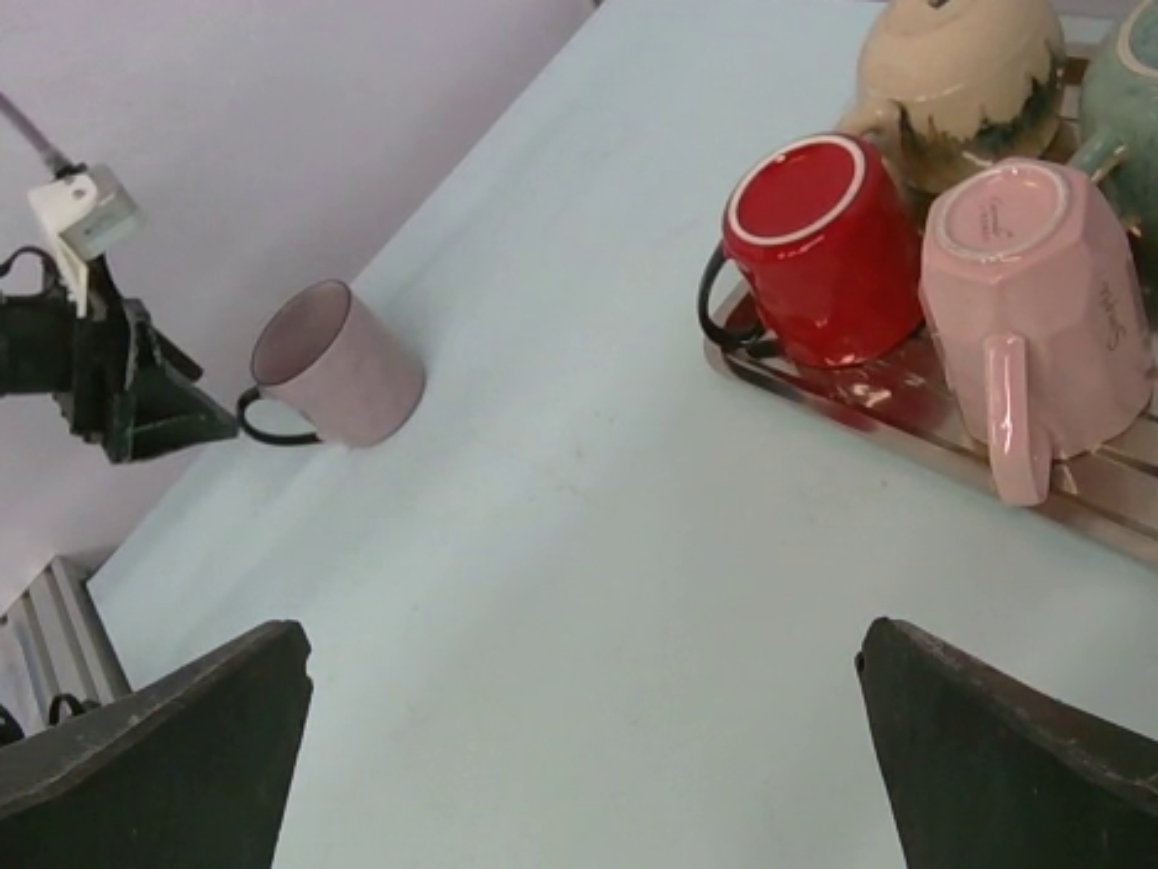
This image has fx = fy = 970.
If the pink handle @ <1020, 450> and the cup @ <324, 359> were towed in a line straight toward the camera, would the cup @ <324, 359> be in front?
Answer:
no
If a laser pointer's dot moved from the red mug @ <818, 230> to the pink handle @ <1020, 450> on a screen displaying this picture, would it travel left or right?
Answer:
right
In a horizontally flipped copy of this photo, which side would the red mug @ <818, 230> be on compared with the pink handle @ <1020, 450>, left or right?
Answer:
right
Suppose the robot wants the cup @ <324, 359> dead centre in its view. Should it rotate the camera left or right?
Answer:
left
